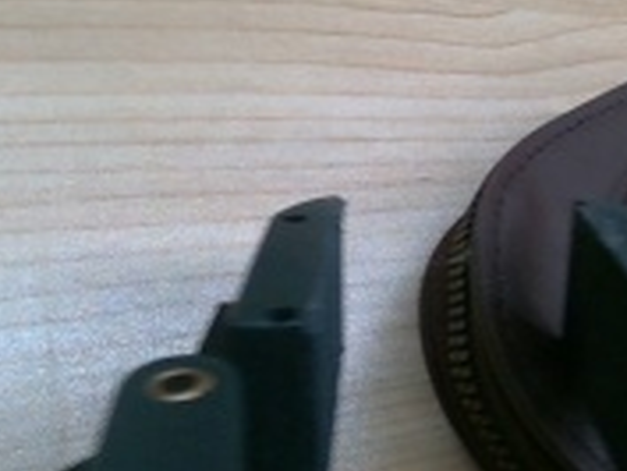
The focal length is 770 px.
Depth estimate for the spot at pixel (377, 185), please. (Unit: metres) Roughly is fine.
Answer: 0.15 m.
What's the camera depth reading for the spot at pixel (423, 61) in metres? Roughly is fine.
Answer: 0.17 m, roughly.
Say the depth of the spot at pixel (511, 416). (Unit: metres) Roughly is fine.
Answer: 0.09 m.
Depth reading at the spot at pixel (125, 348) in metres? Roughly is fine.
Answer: Depth: 0.12 m.
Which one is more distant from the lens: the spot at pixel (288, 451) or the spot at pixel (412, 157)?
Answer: The spot at pixel (412, 157), by depth.
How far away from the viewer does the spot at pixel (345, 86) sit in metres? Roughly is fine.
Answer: 0.16 m.
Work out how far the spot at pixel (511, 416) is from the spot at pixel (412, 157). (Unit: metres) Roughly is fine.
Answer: 0.07 m
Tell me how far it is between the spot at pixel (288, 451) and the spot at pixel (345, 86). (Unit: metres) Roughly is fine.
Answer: Around 0.10 m.
